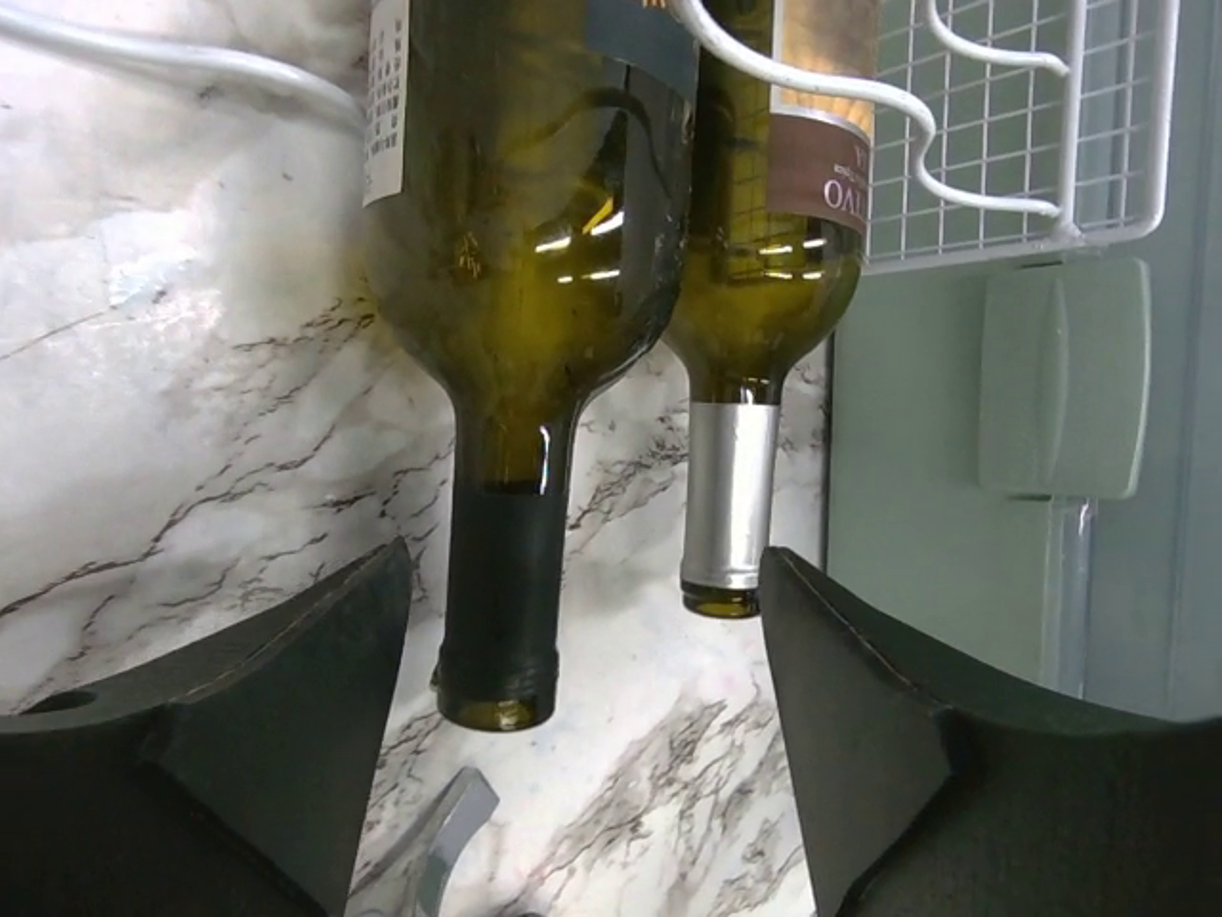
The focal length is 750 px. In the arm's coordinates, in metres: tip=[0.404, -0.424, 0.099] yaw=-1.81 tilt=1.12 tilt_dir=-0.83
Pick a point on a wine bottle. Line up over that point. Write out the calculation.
Wine bottle: pixel (527, 138)
Spot straight below the gripper: (485, 548)
Error right in the picture ~ -0.007 m, ignoring height (the point only appears right of the landing spot because of the viewpoint)
Error up in the picture ~ 0.084 m
Picture right, in the arm's axes = (cos(yaw), sin(yaw)) = (cos(-1.81), sin(-1.81)) = (-0.237, -0.972)
Picture up, in the arm's axes = (-sin(yaw), cos(yaw)) = (0.972, -0.237)
Move = error right * picture right + error up * picture up = -0.007 * (-0.237, -0.972) + 0.084 * (0.972, -0.237) = (0.083, -0.013) m
Target = tip + move = (0.404, -0.424) + (0.083, -0.013) = (0.487, -0.437) m
Length of the move = sqrt(0.083**2 + (-0.013)**2) = 0.084 m
Already lined up (within 0.02 m)? 0.084 >= 0.02, so no
